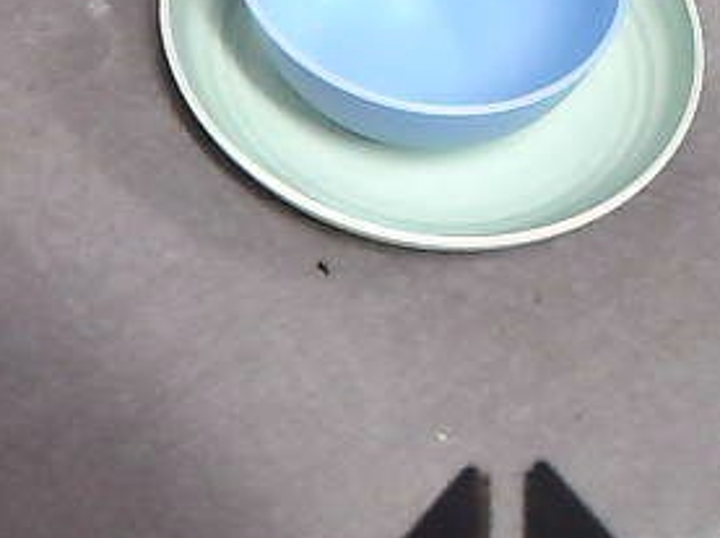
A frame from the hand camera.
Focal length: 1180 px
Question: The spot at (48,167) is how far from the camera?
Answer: 417 mm.

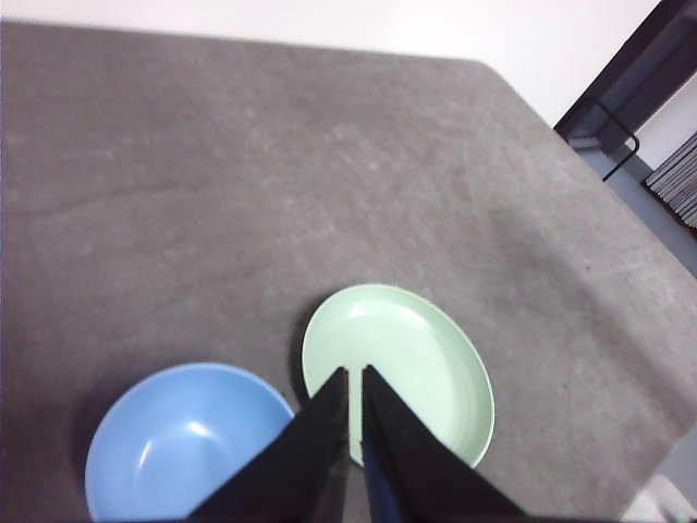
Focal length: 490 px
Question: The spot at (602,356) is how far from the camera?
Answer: 651 mm.

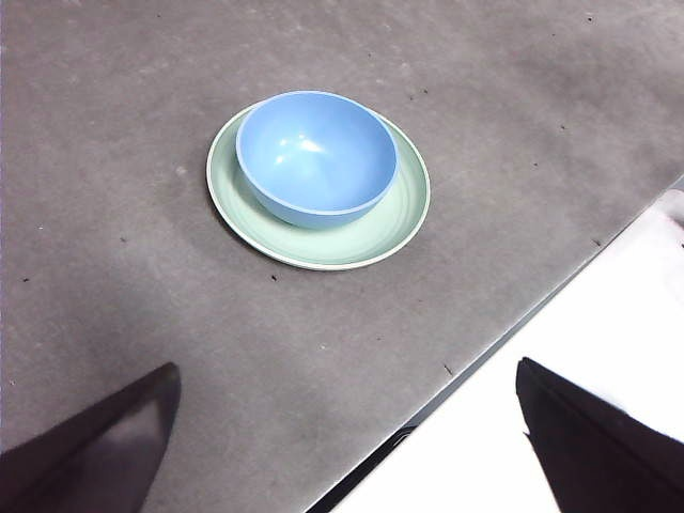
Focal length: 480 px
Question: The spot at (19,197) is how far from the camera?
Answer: 397 mm.

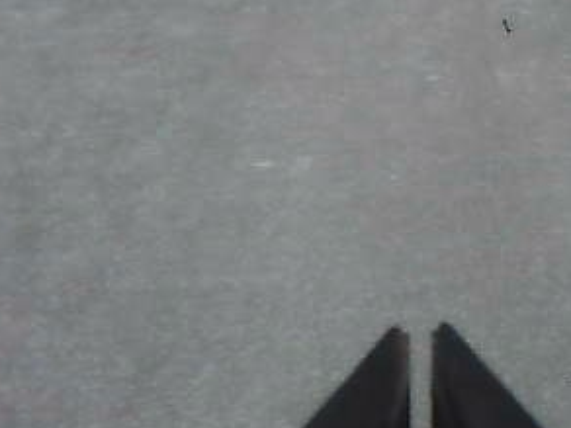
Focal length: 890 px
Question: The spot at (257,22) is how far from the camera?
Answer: 488 mm.

